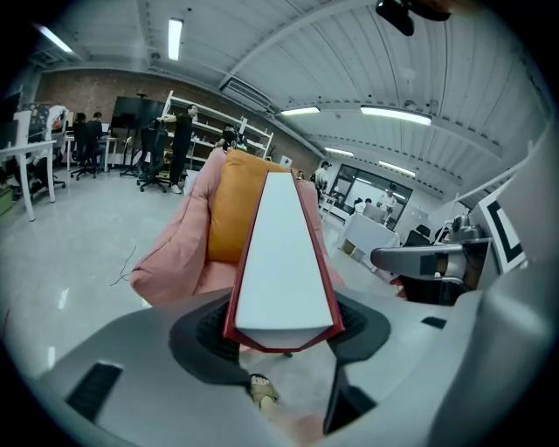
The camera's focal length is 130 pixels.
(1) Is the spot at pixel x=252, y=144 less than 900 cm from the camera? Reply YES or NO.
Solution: YES
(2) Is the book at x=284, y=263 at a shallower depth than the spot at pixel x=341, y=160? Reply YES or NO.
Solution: YES
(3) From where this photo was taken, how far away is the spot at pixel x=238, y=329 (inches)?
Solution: 2.5
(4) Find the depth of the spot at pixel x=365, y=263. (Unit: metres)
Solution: 2.149
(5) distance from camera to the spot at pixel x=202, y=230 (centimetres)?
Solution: 41.5
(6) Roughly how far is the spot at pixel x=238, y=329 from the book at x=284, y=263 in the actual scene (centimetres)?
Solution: 5.2
